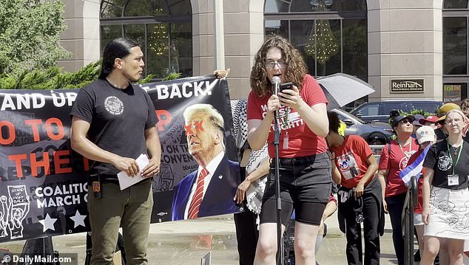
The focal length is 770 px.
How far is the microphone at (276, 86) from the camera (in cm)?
500.8
